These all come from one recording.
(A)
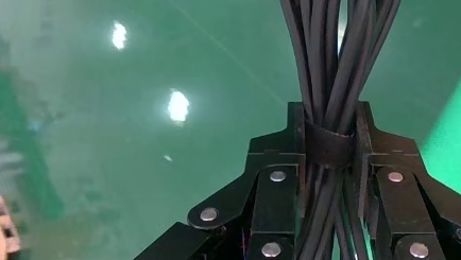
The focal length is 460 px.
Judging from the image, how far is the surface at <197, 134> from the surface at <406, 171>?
Looks like 0.634 m.

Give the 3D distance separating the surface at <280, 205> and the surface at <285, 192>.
~0.005 m

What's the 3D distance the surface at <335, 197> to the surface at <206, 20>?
Somewhere around 0.561 m.

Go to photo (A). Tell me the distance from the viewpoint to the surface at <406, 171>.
About 0.119 m from the camera.

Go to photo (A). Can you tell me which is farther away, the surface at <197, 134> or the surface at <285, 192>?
My answer is the surface at <197, 134>.

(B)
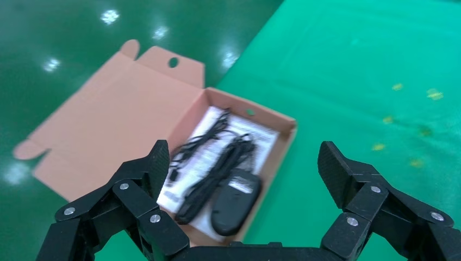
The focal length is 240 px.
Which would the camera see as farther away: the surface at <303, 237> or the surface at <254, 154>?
The surface at <254, 154>.

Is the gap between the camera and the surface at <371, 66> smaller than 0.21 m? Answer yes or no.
No.

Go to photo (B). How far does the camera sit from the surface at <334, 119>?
0.361 m, roughly.

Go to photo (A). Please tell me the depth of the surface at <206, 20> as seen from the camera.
Roughly 0.678 m from the viewpoint.

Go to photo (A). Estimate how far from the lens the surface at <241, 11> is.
It's 0.613 m away.

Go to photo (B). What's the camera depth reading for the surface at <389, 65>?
Around 0.394 m.

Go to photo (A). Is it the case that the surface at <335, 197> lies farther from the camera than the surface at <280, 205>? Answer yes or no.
Yes.

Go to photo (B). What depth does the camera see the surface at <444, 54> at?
It's roughly 0.391 m from the lens.

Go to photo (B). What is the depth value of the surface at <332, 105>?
That's 0.373 m.

